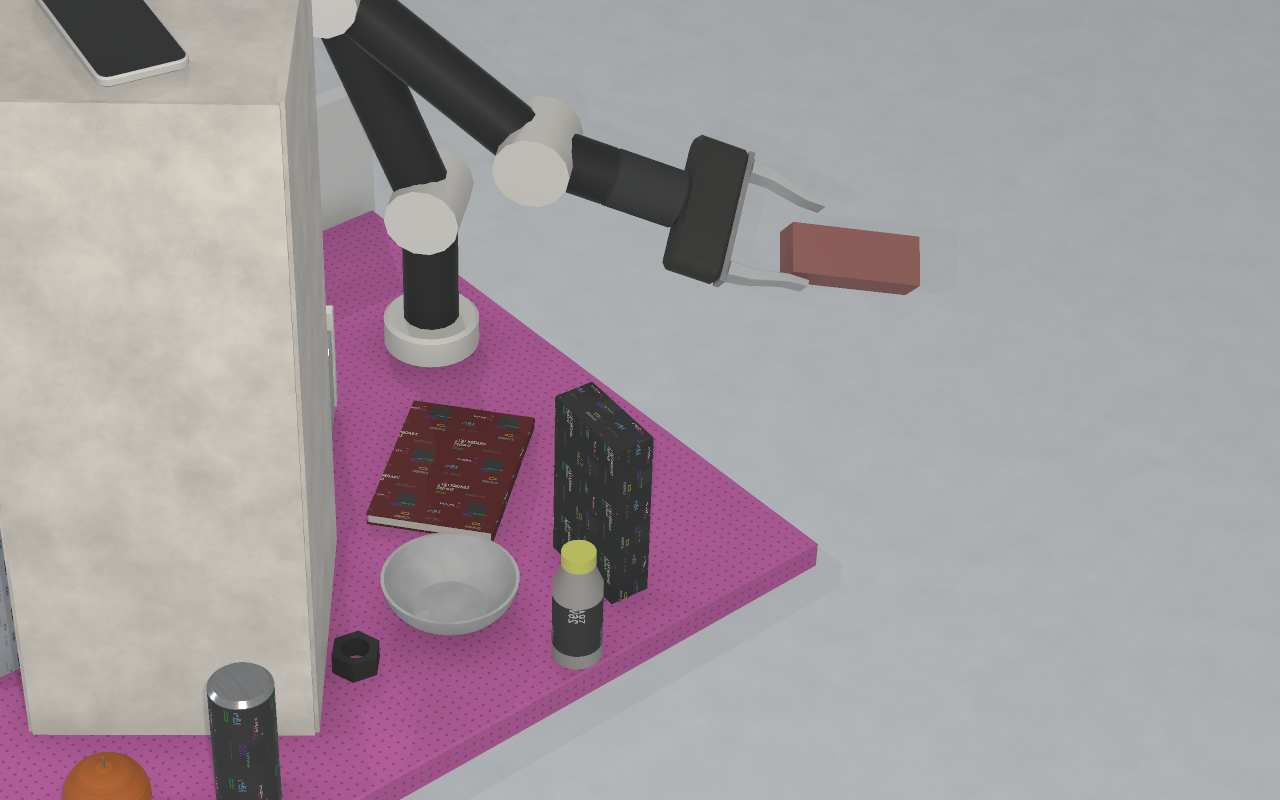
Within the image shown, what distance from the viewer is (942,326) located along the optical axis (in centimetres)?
444.0

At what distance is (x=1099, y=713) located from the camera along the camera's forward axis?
3759mm

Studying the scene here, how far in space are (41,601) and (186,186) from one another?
0.425m

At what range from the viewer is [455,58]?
255.6 cm

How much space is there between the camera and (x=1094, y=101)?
498.8 centimetres

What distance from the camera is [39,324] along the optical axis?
2087mm

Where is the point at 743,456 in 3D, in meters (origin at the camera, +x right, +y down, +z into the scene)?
(0.153, 0.084, 4.167)

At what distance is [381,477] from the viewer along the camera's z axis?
2606 millimetres

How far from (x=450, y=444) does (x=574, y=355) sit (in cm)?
170.8

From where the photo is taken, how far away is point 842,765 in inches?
144.38

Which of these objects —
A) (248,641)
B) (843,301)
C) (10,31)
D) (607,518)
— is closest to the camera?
(10,31)

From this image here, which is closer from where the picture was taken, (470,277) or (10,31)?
(10,31)

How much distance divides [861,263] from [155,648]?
30.57 inches

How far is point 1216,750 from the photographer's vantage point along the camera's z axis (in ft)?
12.172

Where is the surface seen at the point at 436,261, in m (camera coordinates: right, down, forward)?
(-0.195, -0.133, 2.702)

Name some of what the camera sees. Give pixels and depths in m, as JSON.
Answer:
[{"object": "nut", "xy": [355, 648], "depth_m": 2.428}, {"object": "box", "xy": [603, 486], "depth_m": 2.429}]

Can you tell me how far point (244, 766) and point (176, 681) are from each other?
121 millimetres

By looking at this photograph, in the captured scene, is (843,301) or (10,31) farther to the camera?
(843,301)
